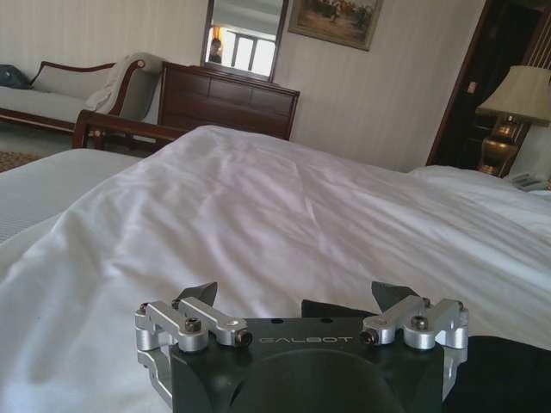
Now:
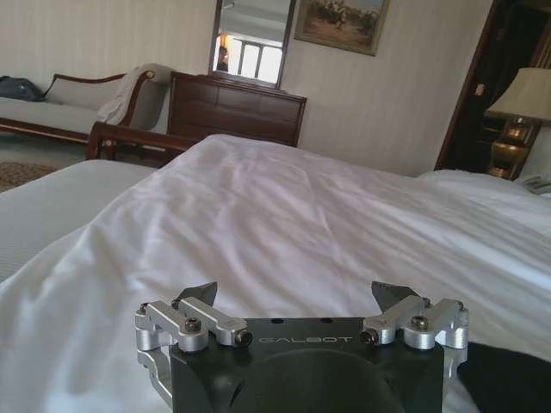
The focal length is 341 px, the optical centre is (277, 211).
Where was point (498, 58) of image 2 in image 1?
[491, 56]
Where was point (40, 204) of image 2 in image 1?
[22, 191]
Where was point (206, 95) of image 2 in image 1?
[198, 87]
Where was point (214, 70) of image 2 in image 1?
[207, 61]
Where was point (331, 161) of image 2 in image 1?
[322, 154]
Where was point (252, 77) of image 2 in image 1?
[246, 69]
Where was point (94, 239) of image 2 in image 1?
[70, 225]
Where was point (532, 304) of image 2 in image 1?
[516, 296]
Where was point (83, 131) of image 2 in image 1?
[71, 120]
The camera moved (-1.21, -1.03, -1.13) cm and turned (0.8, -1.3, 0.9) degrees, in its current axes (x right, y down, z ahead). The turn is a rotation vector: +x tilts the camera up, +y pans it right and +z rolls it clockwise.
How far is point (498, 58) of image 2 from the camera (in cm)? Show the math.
Same point in image 1: (491, 56)
Lens distortion: small
Corrected for the turn = (491, 56) rotated by (-0.8, 1.3, -0.9) degrees = (498, 56)
Parallax in y = 56 - 58 = -2 px, too small to triangulate
Depth: about 319.8 cm
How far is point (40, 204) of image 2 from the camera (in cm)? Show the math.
Same point in image 1: (22, 191)
Lens distortion: small
Corrected for the turn = (22, 191) rotated by (-0.8, 1.3, -0.9) degrees = (34, 200)
Parallax in x = 34 - 40 = -6 px, too small to triangulate
Depth: about 92.1 cm
